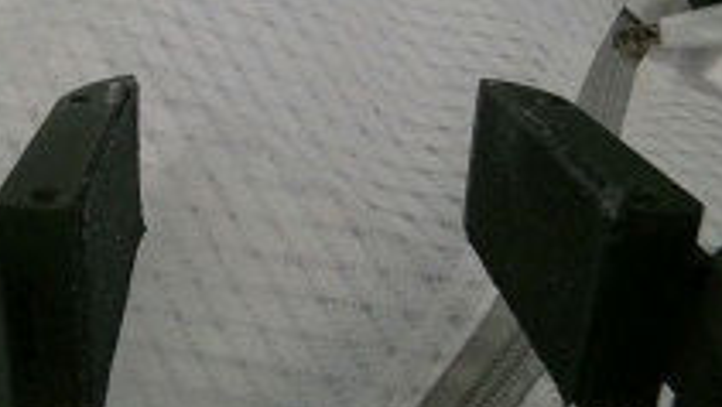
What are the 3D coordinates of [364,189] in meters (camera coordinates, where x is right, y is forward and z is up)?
(0.000, 0.168, 0.003)

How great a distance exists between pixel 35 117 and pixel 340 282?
0.072 meters

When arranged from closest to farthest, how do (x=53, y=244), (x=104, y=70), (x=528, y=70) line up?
1. (x=53, y=244)
2. (x=104, y=70)
3. (x=528, y=70)

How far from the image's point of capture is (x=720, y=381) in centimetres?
7.5

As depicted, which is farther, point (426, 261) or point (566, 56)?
point (566, 56)

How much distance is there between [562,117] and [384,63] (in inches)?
3.53

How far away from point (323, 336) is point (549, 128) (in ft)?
0.253

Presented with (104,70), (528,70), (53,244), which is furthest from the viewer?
(528,70)

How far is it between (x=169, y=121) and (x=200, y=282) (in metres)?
0.036

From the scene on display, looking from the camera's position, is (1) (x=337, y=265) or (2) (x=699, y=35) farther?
(2) (x=699, y=35)

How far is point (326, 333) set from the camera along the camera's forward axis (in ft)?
0.509

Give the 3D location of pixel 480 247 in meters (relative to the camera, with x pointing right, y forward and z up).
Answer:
(0.016, 0.108, -0.006)

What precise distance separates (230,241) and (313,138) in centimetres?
3.1

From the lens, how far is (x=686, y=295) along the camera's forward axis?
0.082 meters

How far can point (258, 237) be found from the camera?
15.6cm

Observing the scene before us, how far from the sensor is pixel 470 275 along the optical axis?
17.1cm

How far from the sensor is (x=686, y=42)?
8.28 inches

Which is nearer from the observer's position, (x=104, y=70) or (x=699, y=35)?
(x=104, y=70)

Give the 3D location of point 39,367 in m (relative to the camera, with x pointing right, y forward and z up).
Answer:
(-0.033, 0.075, -0.017)

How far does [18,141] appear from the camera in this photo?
0.142 metres

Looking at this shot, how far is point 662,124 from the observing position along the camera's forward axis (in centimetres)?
20.4

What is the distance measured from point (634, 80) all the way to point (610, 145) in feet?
0.412

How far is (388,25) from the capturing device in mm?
185
